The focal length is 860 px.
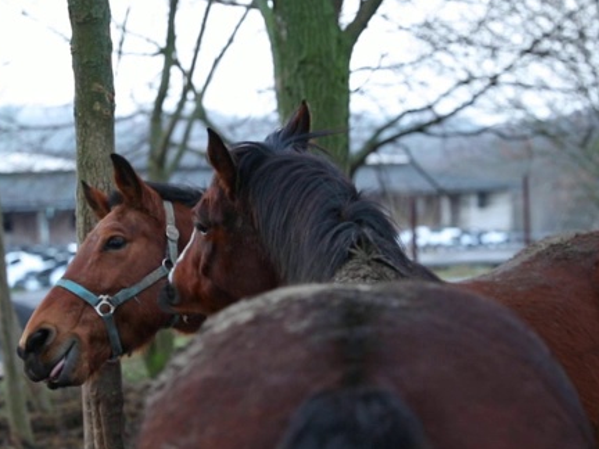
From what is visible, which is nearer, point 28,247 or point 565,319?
point 565,319

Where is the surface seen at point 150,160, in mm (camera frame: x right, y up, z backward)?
(-1969, 852, -11258)

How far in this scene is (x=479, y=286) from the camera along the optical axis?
121 inches

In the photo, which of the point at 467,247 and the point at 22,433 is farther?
the point at 467,247

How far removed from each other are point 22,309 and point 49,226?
23303 millimetres

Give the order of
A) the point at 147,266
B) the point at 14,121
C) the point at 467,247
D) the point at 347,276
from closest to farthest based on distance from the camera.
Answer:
the point at 347,276 < the point at 147,266 < the point at 14,121 < the point at 467,247

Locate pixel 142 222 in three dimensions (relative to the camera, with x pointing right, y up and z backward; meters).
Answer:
(-0.74, 0.01, -4.03)

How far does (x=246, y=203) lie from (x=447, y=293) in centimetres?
144

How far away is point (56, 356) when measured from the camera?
145 inches

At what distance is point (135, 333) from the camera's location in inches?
156

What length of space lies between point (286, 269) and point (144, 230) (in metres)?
1.40

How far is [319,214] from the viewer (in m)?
2.67

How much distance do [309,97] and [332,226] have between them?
2.98 m

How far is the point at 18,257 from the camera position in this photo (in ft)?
105

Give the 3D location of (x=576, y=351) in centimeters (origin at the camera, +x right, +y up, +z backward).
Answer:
(96, -44, -301)

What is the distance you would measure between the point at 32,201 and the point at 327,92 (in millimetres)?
35604

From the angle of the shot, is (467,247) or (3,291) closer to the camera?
(3,291)

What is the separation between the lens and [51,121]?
51.6 feet

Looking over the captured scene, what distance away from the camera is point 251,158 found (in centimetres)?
309

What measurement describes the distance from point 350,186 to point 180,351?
117cm

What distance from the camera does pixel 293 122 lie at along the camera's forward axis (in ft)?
11.5

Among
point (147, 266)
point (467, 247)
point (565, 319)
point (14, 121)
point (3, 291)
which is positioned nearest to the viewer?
point (565, 319)

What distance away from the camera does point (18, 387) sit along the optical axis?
23.7 feet
